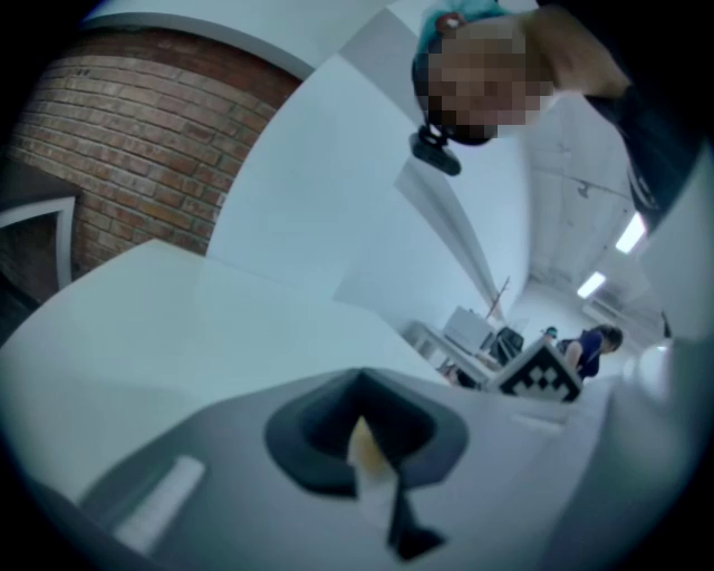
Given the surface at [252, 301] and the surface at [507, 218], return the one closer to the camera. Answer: surface at [252, 301]
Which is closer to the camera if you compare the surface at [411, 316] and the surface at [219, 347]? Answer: surface at [219, 347]
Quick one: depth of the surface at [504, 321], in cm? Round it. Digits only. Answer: 335
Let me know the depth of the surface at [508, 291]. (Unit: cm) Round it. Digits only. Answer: 218
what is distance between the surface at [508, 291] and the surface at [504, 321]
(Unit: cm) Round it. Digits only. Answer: 186
